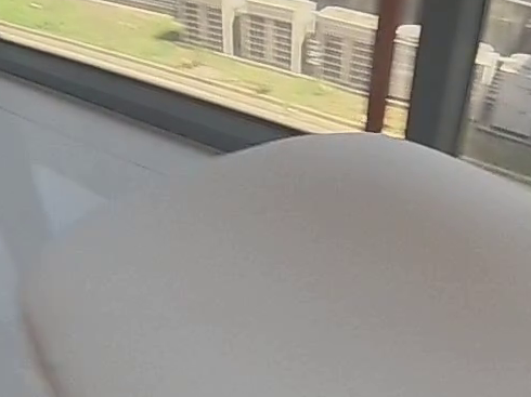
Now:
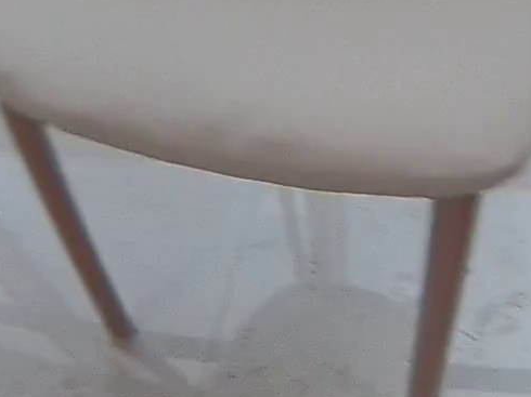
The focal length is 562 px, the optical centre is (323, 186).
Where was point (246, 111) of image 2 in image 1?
out of view
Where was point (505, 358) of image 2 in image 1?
out of view
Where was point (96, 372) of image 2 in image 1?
out of view
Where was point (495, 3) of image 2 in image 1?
out of view
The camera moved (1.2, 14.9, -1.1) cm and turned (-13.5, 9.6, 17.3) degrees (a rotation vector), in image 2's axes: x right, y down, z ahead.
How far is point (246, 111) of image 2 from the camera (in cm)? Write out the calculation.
In image 1: out of view, so can't triangulate
Depth ≈ 25.7 cm
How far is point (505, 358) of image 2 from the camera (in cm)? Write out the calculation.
In image 1: out of view, so can't triangulate
Depth ≈ 62.0 cm
